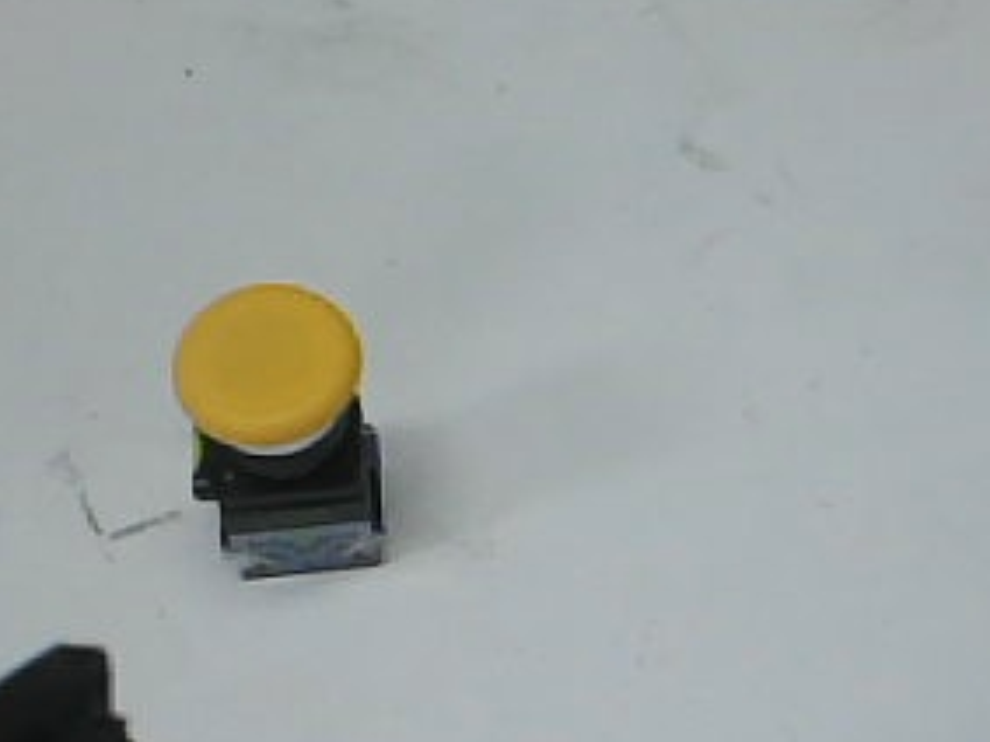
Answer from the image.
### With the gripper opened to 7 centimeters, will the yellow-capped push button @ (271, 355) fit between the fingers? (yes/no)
yes

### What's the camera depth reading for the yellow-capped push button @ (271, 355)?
approx. 34.8 centimeters

